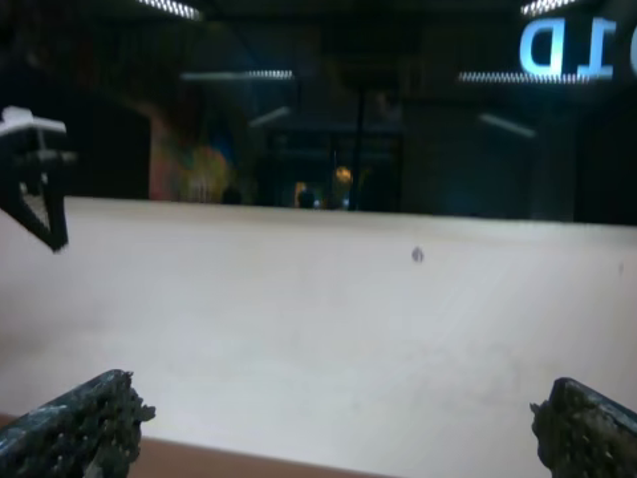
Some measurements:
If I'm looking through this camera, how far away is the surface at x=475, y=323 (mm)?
Estimated at 615 mm.
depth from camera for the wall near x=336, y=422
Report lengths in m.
I'd say 0.657 m.
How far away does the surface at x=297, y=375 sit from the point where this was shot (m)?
The depth is 0.673 m.
